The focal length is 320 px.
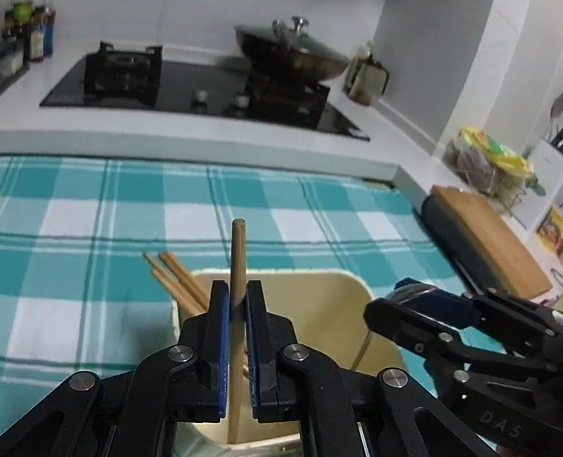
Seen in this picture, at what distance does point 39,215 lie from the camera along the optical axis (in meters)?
0.338

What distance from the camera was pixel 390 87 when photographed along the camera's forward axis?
99.9 centimetres

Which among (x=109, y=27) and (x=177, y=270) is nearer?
(x=177, y=270)

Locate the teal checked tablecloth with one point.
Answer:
[71,240]

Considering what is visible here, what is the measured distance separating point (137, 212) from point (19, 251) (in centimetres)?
17.5

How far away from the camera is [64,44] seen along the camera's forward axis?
27.61 inches

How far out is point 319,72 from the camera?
701 mm

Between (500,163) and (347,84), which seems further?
(347,84)

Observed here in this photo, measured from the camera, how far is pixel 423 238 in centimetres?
60.2

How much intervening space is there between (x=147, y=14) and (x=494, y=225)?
1.102 m

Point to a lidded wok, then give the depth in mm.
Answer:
[288, 49], 611 mm

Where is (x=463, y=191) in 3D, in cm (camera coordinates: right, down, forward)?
(44.3, -8.1, 67.6)

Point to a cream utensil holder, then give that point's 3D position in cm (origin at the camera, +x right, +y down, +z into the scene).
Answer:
[332,306], at (4.7, 7.1, 28.2)

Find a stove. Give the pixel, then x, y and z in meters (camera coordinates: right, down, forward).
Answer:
(205, 95), at (-0.149, -0.271, 0.596)

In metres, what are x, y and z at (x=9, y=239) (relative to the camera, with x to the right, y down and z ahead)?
(-0.337, 0.019, 0.292)

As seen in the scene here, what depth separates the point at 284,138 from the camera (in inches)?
23.92

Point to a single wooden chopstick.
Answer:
(237, 260)

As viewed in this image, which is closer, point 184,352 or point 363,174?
point 184,352

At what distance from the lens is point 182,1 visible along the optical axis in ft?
2.504

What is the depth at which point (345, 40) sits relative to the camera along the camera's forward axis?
1.022 metres

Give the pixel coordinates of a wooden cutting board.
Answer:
[494, 240]

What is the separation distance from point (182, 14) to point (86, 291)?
2.941ft

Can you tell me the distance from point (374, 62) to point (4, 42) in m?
1.134
